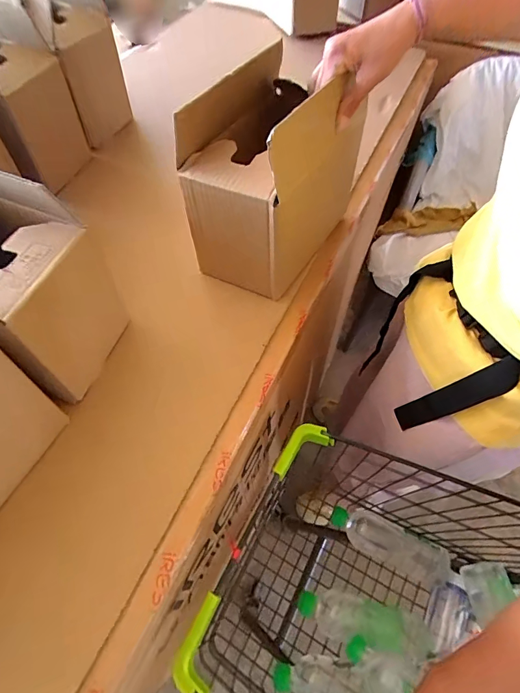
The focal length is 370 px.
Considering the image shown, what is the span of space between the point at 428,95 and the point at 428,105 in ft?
0.102

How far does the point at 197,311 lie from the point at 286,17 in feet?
4.574

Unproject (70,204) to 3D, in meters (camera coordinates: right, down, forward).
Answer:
(-0.319, -0.239, 0.625)

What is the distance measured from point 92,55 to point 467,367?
792mm

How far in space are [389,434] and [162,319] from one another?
1.281 feet

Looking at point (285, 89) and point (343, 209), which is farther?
point (343, 209)

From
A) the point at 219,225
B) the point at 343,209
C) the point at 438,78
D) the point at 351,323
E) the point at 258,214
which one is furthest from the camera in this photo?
the point at 351,323

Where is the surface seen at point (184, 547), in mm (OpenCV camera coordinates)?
(-76, 201, 371)

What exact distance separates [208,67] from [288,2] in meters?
0.598

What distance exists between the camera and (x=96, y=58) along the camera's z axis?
675 millimetres

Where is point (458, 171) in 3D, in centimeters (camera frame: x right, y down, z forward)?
(57.7, -50.9, 107.9)

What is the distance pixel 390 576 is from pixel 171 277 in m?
0.629

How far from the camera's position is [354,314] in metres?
1.222

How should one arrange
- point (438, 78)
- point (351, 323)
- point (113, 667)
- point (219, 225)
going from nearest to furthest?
point (113, 667)
point (219, 225)
point (438, 78)
point (351, 323)

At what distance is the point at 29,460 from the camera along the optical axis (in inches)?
15.86

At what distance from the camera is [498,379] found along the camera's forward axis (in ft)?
1.244

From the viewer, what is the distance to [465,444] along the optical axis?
454 mm

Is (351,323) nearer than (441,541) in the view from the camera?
No

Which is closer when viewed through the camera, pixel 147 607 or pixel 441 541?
pixel 147 607

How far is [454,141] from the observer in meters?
1.001

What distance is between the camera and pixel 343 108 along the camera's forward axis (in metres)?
0.424

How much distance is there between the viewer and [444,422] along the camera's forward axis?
465 mm

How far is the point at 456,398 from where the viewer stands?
422 millimetres
